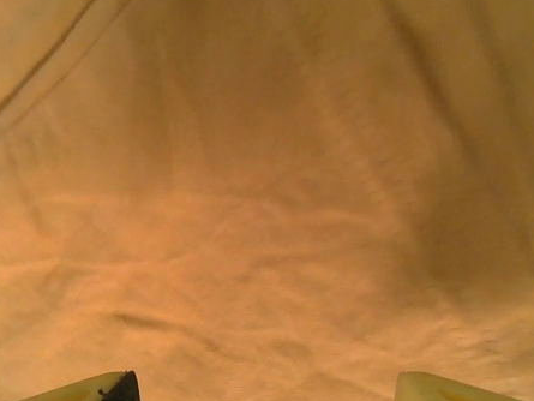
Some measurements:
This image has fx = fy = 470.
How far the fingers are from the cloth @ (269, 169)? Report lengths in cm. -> 5.6
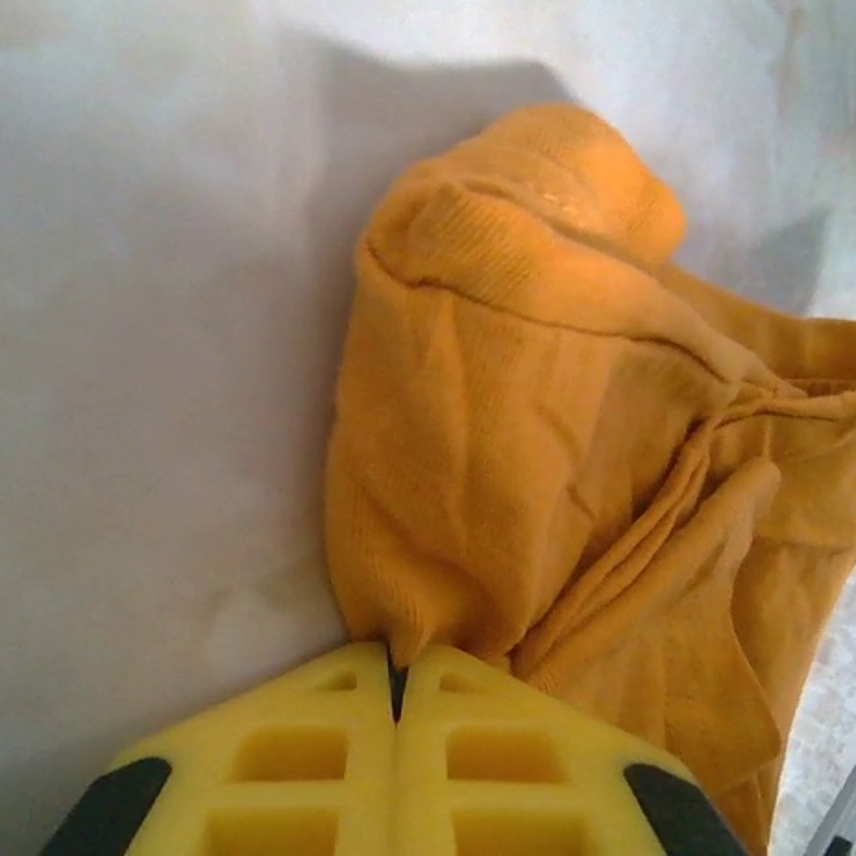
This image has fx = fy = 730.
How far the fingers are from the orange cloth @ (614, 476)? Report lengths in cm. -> 4.7
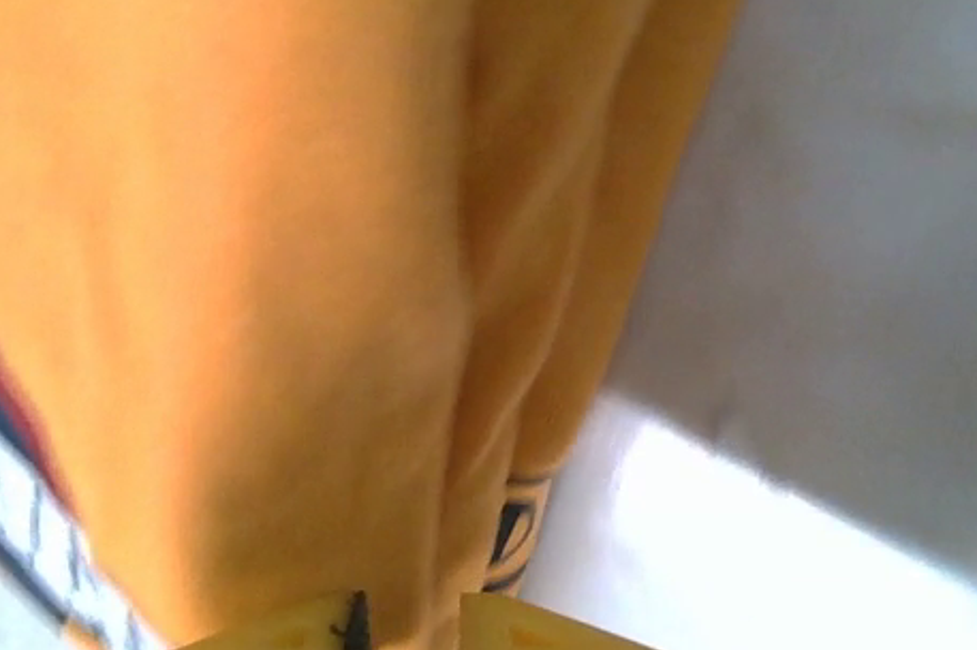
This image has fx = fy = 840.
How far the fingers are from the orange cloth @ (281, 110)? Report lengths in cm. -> 5.8
